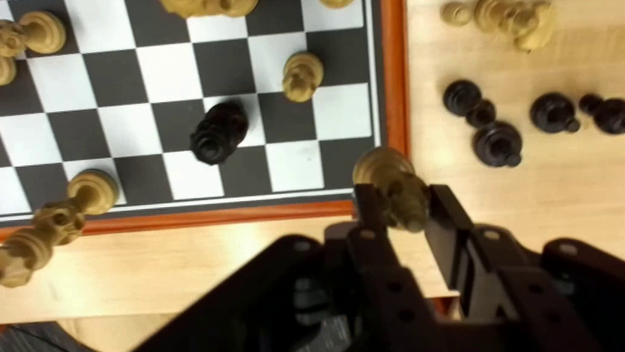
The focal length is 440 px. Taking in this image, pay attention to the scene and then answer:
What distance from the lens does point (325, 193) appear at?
13.74 inches

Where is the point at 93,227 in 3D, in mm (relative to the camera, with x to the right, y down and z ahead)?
(-185, 43, 382)

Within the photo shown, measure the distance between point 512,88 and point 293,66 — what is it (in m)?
0.166

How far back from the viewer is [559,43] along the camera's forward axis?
31.4 cm

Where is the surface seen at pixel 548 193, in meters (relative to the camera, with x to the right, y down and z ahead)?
(0.194, 0.015, 0.361)

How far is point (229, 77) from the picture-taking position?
12.47 inches

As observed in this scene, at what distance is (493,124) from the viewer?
0.328 metres

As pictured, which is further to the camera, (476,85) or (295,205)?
(295,205)

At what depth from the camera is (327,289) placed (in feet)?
0.388

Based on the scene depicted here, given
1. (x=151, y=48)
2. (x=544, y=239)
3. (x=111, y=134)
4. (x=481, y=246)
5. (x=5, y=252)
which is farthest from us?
(x=544, y=239)

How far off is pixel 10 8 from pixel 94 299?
25.8cm

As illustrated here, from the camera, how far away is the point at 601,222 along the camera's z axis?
0.370 m

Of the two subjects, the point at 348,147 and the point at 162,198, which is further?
the point at 162,198

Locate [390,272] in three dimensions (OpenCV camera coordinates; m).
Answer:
(0.018, 0.022, 0.101)

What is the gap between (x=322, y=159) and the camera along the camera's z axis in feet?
1.108

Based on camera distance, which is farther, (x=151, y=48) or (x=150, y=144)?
(x=150, y=144)

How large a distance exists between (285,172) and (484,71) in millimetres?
166

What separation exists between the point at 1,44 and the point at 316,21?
0.617ft

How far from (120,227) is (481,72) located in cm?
31.4

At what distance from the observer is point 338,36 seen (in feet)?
0.985

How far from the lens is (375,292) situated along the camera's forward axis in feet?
0.308

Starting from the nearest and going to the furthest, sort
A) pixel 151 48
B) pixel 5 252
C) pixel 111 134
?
pixel 5 252
pixel 151 48
pixel 111 134

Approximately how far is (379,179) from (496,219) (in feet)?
0.784
